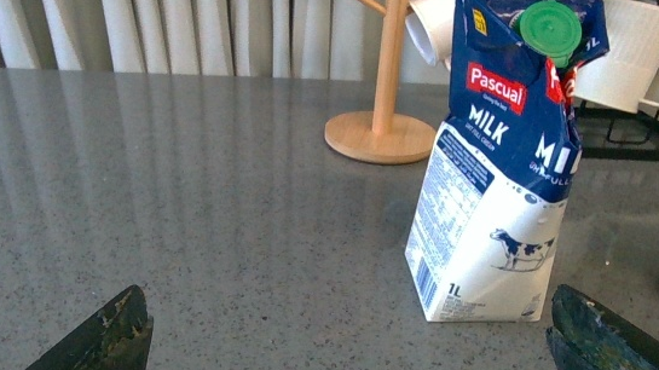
Does the TCP fall short of the wooden mug tree after 0.3m along its heading? Reply YES or NO.

YES

From the tips of the fingers, how far forward along the approach axis is the green cap? [metres] Just the number.

0.155

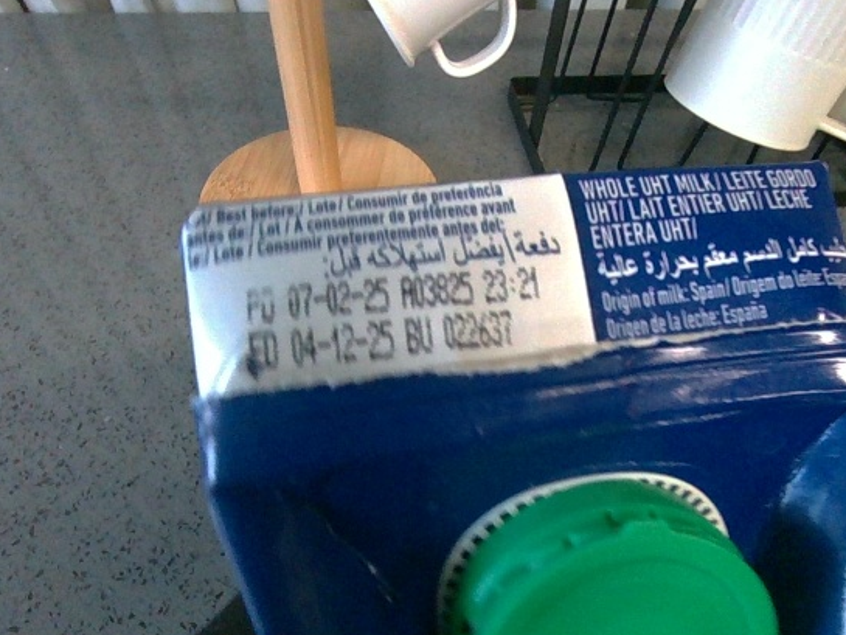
Does the TCP fall short of the cup at (423, 2) after 0.08m along its heading? Reply YES or NO.

YES

From the tips of the fingers, how far forward along the approach axis is the wooden mug tree? [metres] Just the number.

0.229

